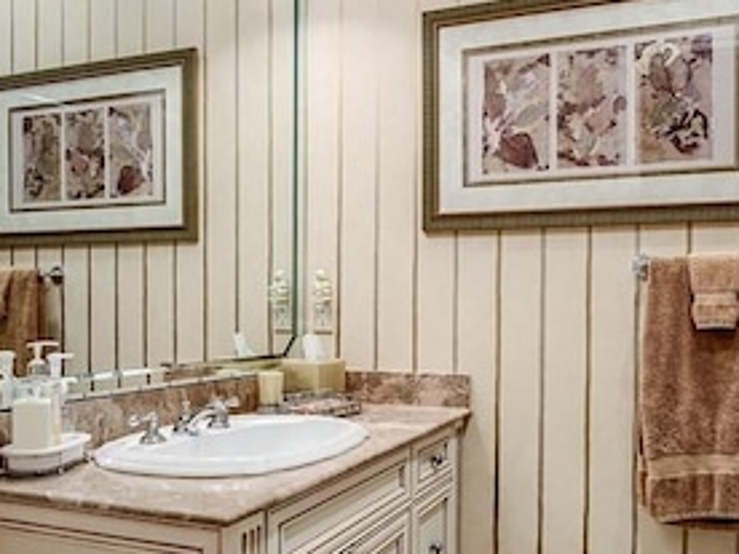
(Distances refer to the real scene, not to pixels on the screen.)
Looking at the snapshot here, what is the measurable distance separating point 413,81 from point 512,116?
0.33 m

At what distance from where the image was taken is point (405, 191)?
6.69 ft

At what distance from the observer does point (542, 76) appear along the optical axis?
185cm

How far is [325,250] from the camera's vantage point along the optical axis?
2.16 metres

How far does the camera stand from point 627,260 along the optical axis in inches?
68.4

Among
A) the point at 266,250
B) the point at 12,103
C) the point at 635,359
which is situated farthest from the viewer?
the point at 266,250

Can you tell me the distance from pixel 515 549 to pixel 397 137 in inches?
48.5

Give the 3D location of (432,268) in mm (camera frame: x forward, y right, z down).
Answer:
(1988, 192, -21)

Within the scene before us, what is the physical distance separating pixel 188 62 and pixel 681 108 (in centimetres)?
126

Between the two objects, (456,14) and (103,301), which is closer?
(103,301)

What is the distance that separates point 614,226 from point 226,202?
1.04m

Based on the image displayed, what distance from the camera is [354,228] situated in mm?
2114

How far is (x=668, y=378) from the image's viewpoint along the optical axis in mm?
1609

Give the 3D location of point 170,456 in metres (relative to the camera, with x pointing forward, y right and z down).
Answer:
(1.32, -0.36, 0.34)

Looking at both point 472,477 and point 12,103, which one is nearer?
point 12,103

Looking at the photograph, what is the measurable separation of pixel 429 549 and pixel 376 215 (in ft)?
3.15

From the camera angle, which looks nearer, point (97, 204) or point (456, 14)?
point (97, 204)

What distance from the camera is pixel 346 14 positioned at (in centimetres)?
215

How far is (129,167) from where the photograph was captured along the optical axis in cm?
170

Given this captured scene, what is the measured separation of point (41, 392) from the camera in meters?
1.33

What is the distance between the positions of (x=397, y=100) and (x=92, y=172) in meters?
0.88

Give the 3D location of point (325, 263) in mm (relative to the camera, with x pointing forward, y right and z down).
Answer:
(2157, -123, -38)

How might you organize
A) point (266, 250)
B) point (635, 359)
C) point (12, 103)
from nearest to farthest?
point (12, 103), point (635, 359), point (266, 250)
